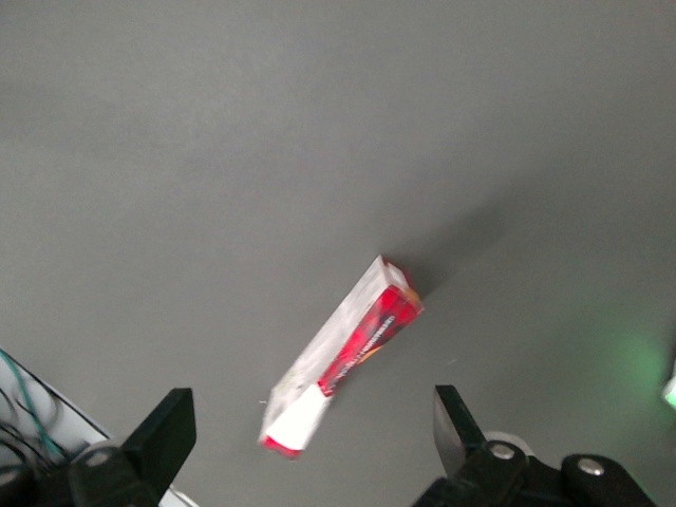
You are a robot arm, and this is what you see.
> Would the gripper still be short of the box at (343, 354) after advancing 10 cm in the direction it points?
yes
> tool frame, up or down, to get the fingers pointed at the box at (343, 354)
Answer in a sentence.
In gripper coordinates, the vertical direction toward the box at (343, 354) is down.
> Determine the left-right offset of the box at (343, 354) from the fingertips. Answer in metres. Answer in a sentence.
The arm's lateral step to align the jaws with the box at (343, 354) is 0.016 m to the right.
